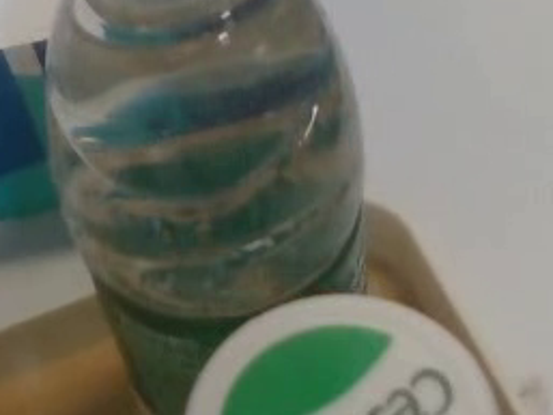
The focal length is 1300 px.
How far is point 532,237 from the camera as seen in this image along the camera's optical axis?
37.6 centimetres

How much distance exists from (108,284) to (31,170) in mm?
121

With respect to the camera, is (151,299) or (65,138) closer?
(65,138)

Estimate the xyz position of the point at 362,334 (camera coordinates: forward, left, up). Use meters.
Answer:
(0.146, -0.010, -0.014)

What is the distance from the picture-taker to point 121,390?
0.36 m

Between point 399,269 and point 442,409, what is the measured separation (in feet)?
0.76

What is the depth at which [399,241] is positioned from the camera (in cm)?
37.0

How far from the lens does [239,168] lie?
0.23 metres

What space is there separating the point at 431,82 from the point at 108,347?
129 millimetres

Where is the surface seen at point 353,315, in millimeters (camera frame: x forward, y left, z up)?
(149, -9, -12)

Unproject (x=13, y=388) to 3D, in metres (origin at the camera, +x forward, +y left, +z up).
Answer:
(0.359, 0.073, -0.051)

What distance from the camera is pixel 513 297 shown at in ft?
1.20

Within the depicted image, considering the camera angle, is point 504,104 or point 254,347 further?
point 504,104

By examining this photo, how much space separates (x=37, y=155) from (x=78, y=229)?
4.79 inches

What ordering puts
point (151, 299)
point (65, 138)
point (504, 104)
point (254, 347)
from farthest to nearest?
point (504, 104) → point (151, 299) → point (65, 138) → point (254, 347)

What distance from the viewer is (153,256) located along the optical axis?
0.24m

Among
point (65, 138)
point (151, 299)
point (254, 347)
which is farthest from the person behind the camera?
point (151, 299)

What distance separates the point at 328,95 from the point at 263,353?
0.10m

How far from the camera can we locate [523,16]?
16.55 inches

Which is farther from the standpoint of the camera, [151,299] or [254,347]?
[151,299]

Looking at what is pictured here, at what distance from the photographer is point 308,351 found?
145 mm

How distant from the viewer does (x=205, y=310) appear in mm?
257
